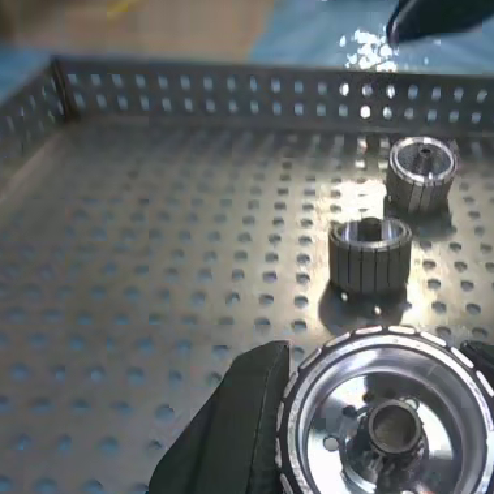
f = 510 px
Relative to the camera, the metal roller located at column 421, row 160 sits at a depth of 272 millimeters.
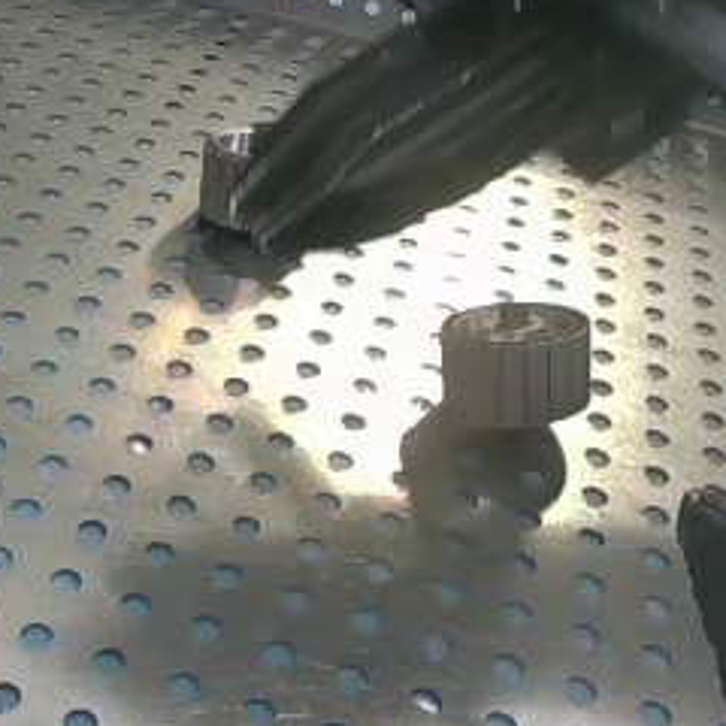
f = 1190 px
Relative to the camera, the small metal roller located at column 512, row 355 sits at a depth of 278 millimeters.
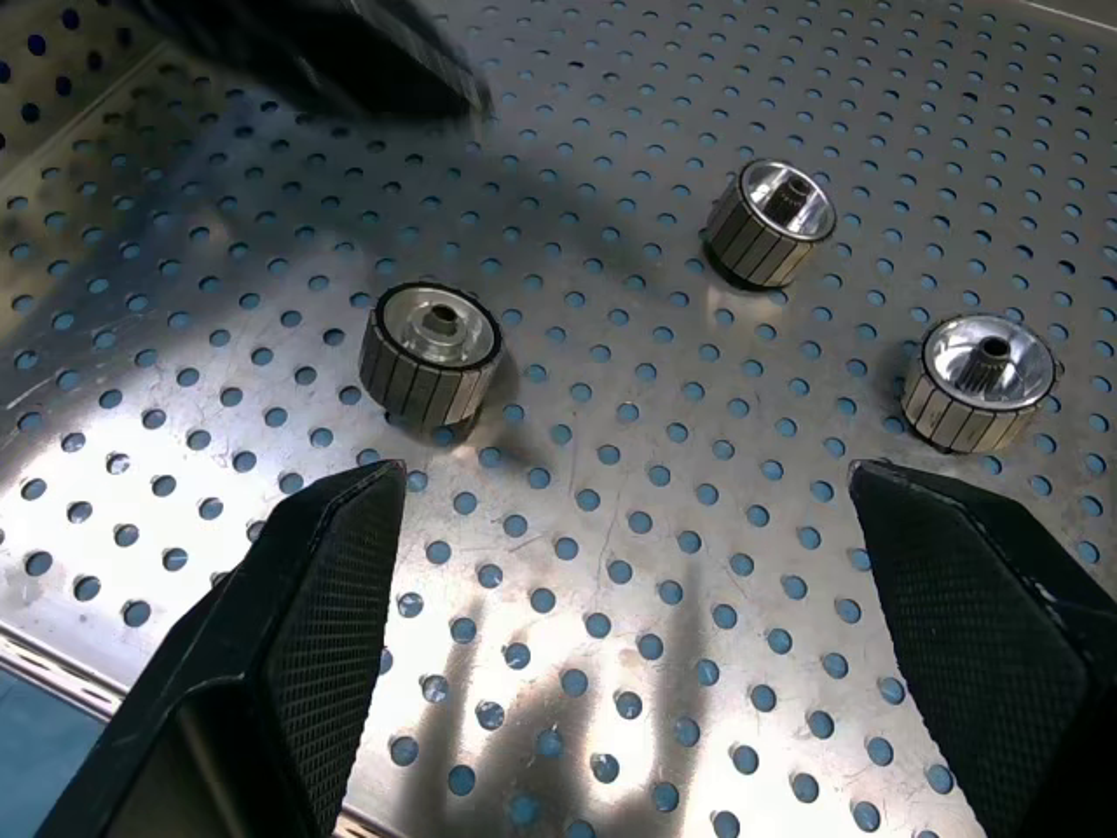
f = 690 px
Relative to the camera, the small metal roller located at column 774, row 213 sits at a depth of 216 millimeters.
